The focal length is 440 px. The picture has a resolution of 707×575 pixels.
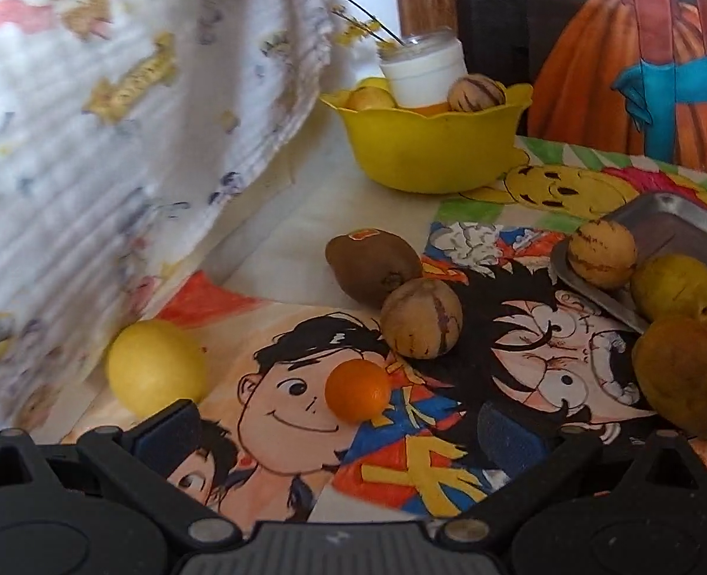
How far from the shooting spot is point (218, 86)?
0.279 metres

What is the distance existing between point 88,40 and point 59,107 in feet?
0.111

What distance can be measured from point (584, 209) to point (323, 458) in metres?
0.348

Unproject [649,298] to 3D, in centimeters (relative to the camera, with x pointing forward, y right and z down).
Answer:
(23.1, 18.8, 0.6)

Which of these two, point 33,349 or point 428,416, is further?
point 428,416

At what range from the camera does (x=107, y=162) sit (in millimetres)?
172

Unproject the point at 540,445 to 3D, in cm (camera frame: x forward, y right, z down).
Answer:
(9.7, 4.7, 3.9)

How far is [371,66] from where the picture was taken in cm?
54.2

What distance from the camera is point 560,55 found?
62.7 centimetres

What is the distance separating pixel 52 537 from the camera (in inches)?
1.89

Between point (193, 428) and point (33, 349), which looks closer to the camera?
point (193, 428)

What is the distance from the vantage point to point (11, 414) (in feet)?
0.447

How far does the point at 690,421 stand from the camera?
168 mm

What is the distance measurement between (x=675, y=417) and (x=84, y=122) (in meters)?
0.316

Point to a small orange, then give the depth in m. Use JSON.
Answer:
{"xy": [357, 392], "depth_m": 0.208}

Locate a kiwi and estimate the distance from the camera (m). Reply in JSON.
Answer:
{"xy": [374, 268], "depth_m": 0.270}

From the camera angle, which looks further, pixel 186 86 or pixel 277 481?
pixel 186 86

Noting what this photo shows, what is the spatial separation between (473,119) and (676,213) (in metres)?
0.226

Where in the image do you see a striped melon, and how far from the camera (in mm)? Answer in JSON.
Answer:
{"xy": [422, 318], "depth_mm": 233}

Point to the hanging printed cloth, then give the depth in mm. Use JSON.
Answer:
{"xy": [42, 124], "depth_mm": 132}

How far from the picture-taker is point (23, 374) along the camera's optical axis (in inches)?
5.61
